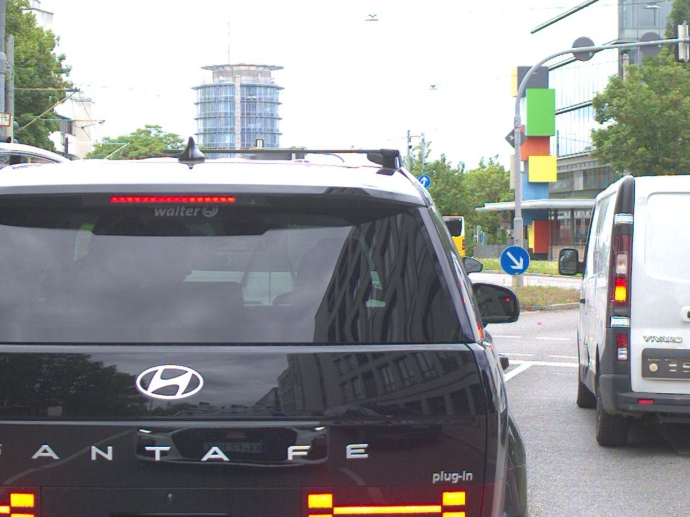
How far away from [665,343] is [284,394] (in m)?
8.87

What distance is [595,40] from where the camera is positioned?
48000mm

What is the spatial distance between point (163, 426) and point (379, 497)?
1.89 ft

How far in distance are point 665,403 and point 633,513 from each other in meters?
2.39

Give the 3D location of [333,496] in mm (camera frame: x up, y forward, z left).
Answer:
(-585, 4920, 28)

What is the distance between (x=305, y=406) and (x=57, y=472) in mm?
628

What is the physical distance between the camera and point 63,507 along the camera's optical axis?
492cm

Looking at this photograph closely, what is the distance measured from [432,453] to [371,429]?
0.22m

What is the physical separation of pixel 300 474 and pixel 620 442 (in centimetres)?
941

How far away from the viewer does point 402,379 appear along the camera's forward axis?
4.87m

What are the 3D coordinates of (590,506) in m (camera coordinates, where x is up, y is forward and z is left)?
(-1.39, 11.21, -1.39)

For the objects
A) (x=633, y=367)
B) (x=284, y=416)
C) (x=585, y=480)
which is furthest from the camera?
(x=633, y=367)

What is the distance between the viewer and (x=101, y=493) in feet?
16.2

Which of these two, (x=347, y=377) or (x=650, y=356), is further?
(x=650, y=356)

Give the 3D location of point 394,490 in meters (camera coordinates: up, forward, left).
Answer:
(-0.57, 4.95, -0.12)

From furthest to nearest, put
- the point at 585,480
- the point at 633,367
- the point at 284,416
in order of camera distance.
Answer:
the point at 633,367, the point at 585,480, the point at 284,416

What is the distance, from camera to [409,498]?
493 cm

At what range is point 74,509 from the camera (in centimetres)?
485

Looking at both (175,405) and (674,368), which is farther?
(674,368)

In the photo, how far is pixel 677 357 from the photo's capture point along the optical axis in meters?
13.4

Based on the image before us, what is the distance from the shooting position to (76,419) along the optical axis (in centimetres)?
488

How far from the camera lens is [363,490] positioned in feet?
16.3
